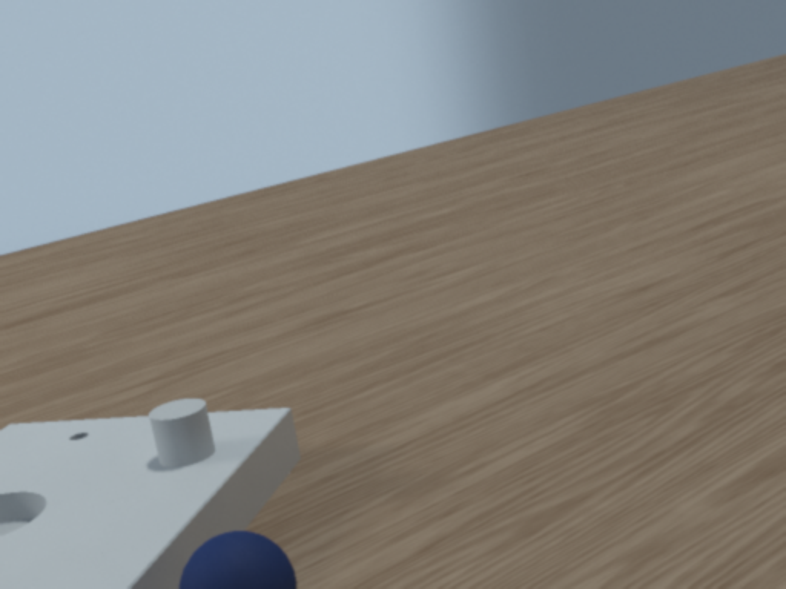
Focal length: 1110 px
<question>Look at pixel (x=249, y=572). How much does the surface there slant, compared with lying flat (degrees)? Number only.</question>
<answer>50</answer>
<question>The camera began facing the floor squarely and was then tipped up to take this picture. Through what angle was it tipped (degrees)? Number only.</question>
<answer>76</answer>
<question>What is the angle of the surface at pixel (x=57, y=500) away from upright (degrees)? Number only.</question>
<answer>90</answer>
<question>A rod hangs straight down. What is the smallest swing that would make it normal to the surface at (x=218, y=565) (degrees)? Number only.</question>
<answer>35</answer>
